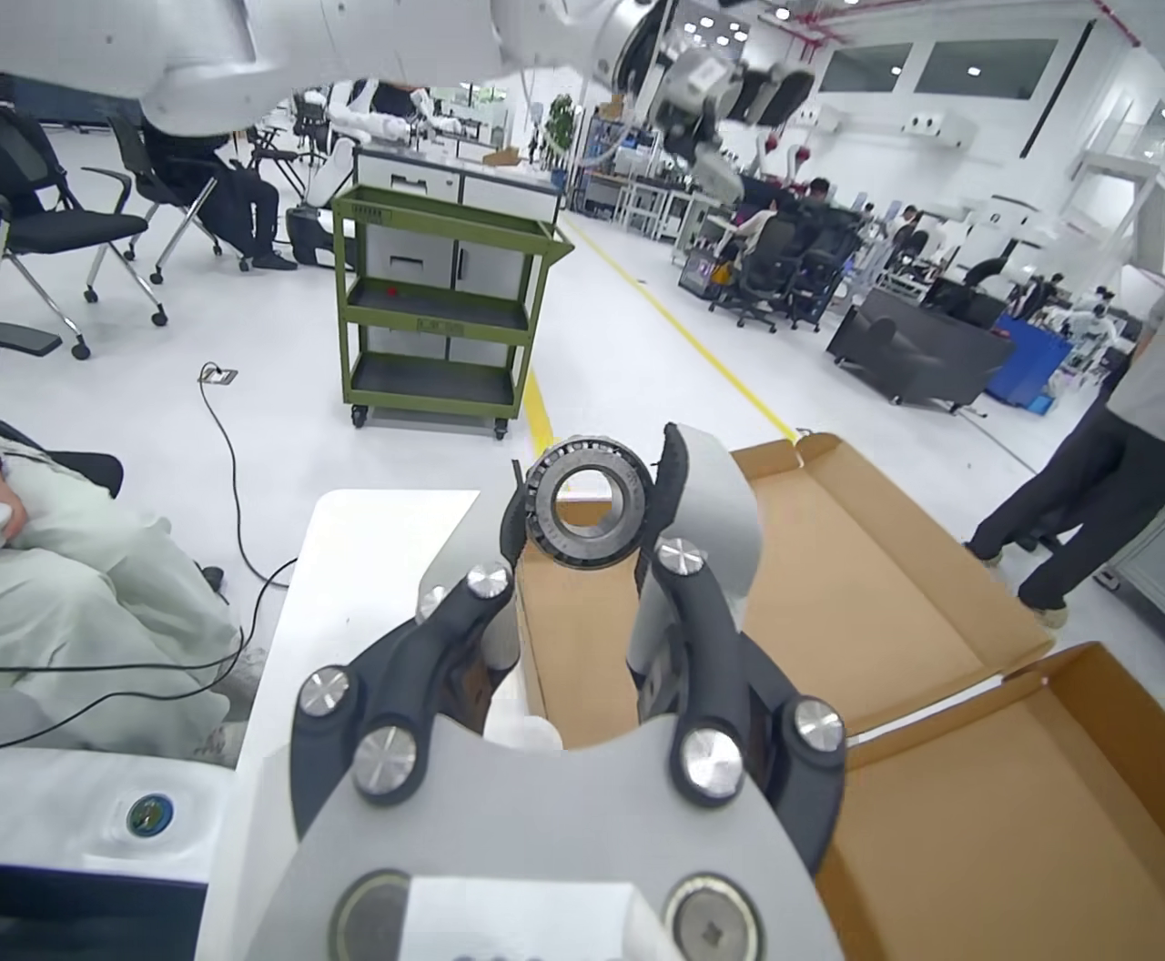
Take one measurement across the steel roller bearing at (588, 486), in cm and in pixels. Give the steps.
Physical size ≈ 3.6 cm
Endpoints: (588, 437), (588, 568)
Apparent size = 568 - 437 = 131 px
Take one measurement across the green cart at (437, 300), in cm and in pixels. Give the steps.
Physical size ≈ 73.9 cm
Endpoints: (417, 410), (456, 204)
Apparent size = sqrt((456 - 417)^2 + (410 - 204)^2) = 210 px
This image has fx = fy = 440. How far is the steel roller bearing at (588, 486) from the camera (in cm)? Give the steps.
Distance = focal length * physical size / apparent size = 440 * 3.6 / 131 = 12.1 cm
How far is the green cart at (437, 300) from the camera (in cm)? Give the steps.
Distance = focal length * physical size / apparent size = 440 * 73.9 / 210 = 154.8 cm
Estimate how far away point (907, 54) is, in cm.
451.7
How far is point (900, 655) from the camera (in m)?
0.402
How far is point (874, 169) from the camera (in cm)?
496.6
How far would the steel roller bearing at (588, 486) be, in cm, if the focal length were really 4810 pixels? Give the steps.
Distance = focal length * physical size / apparent size = 4810 * 3.6 / 131 = 132.2 cm
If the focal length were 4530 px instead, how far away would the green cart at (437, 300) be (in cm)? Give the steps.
Distance = focal length * physical size / apparent size = 4530 * 73.9 / 210 = 1594.1 cm
